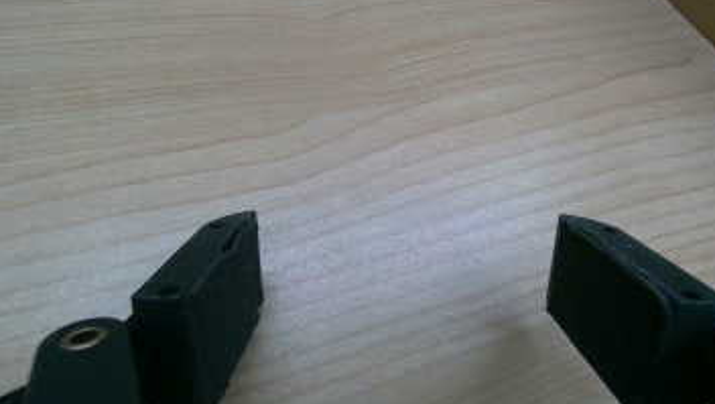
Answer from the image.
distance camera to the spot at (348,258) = 4.5 inches
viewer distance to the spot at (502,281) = 4.6 inches
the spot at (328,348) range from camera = 4.0 inches
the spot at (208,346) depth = 2.6 inches
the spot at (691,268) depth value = 4.8 inches
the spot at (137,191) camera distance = 4.7 inches
